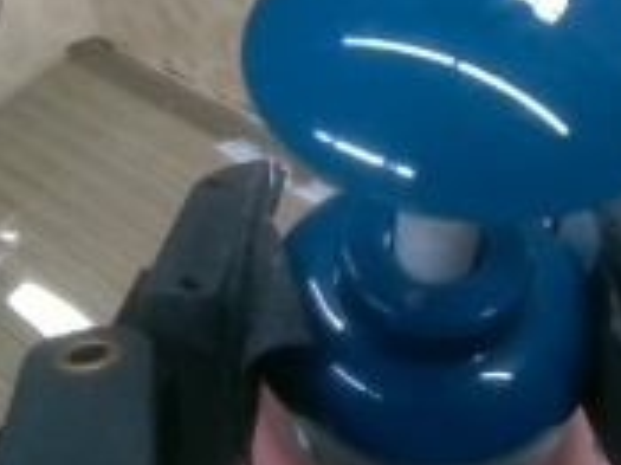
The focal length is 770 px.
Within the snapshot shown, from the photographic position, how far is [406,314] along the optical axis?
0.08 metres

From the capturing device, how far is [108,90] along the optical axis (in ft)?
0.98

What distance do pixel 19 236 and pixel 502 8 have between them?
233mm

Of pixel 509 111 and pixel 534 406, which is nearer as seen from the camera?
pixel 509 111

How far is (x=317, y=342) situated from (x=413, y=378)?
0.01m

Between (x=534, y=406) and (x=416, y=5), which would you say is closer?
(x=416, y=5)

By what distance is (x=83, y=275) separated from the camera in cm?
25.1

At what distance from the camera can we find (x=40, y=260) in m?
0.25

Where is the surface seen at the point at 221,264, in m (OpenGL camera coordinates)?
(-0.009, -0.003, -0.078)

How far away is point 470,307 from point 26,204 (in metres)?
0.22

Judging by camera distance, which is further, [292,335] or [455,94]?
[292,335]

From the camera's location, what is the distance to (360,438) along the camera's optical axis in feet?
0.26

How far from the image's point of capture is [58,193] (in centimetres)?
27.0

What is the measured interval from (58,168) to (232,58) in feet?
0.24

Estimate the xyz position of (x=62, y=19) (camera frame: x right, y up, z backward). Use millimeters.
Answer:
(-97, 84, -300)

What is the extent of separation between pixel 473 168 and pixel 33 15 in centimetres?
27.1

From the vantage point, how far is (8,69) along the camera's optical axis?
0.959 feet

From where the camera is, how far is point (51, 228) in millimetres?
262

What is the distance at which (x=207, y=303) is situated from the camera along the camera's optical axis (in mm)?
73

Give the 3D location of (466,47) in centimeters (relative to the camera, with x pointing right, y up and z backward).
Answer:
(1.2, 1.4, -5.6)

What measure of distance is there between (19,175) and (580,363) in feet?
0.77
